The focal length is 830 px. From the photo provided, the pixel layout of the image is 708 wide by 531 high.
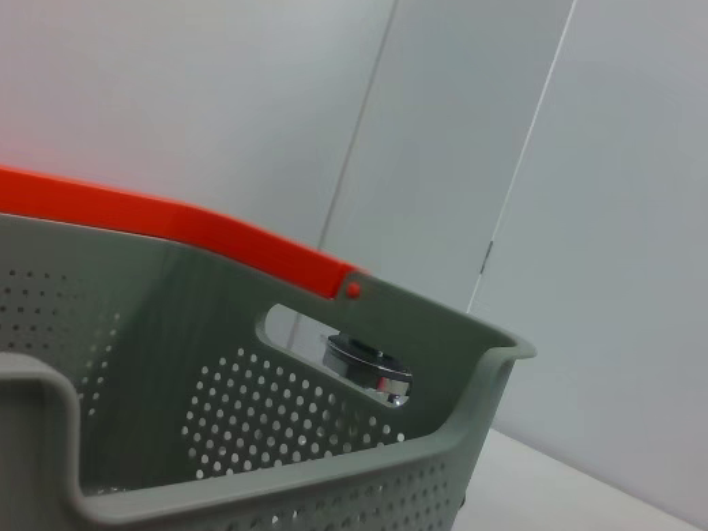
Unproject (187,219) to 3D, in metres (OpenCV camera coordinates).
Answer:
(-0.103, -0.028, 0.513)

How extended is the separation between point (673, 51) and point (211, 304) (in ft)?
2.135

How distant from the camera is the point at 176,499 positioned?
209mm

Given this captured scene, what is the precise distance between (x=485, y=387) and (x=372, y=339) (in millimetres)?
131

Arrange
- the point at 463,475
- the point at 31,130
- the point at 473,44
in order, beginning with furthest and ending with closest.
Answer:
1. the point at 473,44
2. the point at 31,130
3. the point at 463,475

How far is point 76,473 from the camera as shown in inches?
7.17

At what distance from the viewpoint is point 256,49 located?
55.6cm

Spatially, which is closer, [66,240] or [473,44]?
[66,240]

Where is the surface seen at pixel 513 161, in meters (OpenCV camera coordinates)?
(0.191, -0.124, 0.989)

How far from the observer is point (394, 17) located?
2.228 feet

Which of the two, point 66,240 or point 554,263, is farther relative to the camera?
point 554,263

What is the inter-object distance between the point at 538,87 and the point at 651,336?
0.313m

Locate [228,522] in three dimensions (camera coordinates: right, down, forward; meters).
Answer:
(-0.036, 0.073, 0.235)

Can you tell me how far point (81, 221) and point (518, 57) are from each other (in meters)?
0.583

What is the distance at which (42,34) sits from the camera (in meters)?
0.428

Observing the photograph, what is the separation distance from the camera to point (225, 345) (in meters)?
0.513

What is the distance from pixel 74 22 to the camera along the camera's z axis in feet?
1.444

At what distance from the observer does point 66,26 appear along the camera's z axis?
1.432 ft

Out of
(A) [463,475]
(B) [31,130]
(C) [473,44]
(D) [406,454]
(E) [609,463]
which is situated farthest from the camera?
(E) [609,463]

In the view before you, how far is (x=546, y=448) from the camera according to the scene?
0.959 meters

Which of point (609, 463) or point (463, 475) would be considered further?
point (609, 463)

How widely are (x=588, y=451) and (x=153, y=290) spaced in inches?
23.75

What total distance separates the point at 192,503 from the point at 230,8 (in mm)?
388
